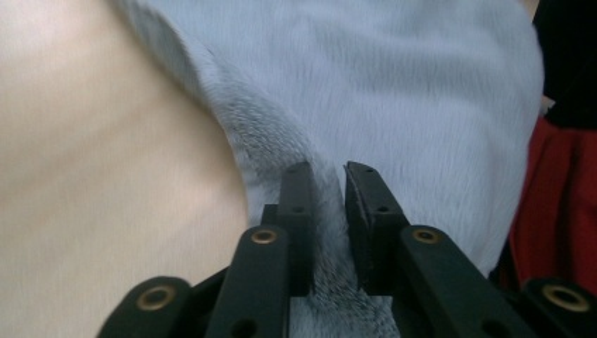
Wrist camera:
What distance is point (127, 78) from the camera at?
16.3 centimeters
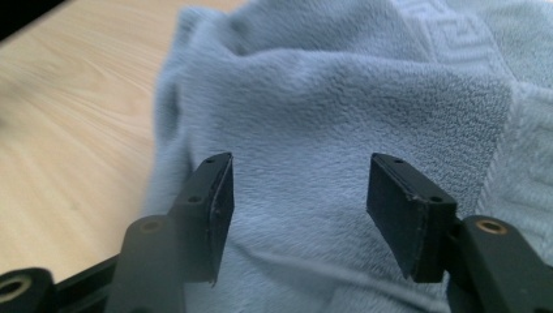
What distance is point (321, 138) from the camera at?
14.5 centimeters
